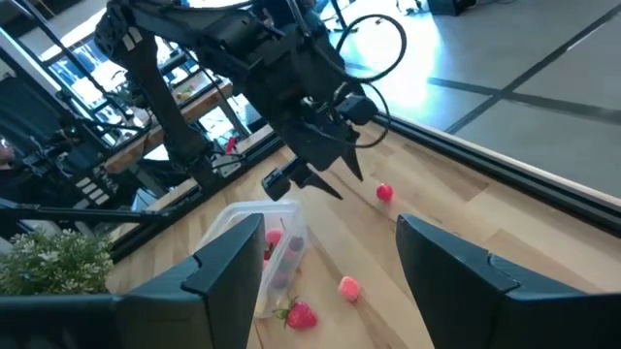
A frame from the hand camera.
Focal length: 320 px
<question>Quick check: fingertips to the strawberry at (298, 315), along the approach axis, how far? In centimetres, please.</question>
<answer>19.0 cm ahead.</answer>
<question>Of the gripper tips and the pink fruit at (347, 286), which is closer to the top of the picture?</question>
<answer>The gripper tips are closer to the top edge than the pink fruit at (347, 286).</answer>
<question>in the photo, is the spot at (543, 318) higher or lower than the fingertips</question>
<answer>In the photo, the spot at (543, 318) appears lower than the fingertips.</answer>
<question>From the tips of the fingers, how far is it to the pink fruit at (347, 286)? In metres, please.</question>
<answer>Around 0.283 m to the pink fruit at (347, 286).</answer>
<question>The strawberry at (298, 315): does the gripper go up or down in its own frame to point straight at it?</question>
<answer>The gripper should go down.</answer>
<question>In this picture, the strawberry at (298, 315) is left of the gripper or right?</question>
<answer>Left!</answer>
